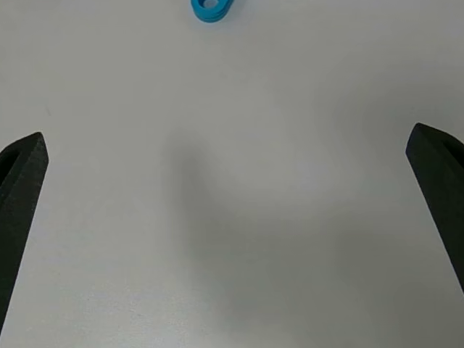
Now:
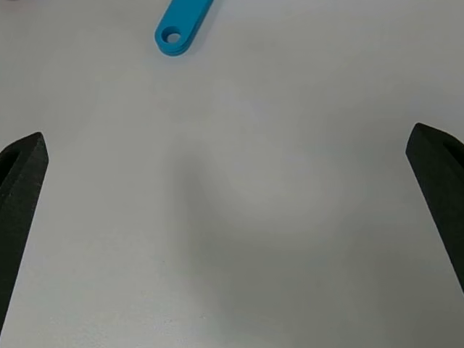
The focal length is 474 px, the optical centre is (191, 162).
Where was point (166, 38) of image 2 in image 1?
[203, 3]
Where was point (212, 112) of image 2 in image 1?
[251, 84]
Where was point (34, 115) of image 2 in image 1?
[63, 84]
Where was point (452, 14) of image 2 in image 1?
out of view
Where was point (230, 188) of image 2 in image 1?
[270, 164]
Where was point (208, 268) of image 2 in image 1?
[245, 247]
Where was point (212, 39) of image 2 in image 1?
[251, 5]
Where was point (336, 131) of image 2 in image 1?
[384, 106]
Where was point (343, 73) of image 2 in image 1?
[393, 44]
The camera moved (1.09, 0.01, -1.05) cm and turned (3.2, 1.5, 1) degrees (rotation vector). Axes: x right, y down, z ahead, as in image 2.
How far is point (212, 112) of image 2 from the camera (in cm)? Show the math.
Same point in image 1: (251, 84)
Lens distortion: small
Without the rotation = (251, 84) rotated by (-3.2, -1.5, -1) degrees = (237, 110)
Shift in x = 237 - 212 = 25 px
Pixels from centre = 237 - 191 = 46 px
Depth = (focal length * move right - pixels from centre * move ahead) / shift = (474 * 1.09 - 46 * (-1.05)) / 25 = (516.66 - (-48.3)) / 25 = 564.96 / 25 = 22.6 cm
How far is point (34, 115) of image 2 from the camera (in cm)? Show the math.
Same point in image 1: (63, 84)
Lens distortion: small
Without the rotation = (63, 84) rotated by (-3.2, -1.5, -1) degrees = (49, 113)
Shift in x = 49 - 34 = 15 px
Pixels from centre = 49 - 191 = -142 px
Depth = (focal length * move right - pixels from centre * move ahead) / shift = (474 * 1.09 - (-142) * (-1.05)) / 15 = (516.66 - 149.1) / 15 = 367.56 / 15 = 24.5 cm
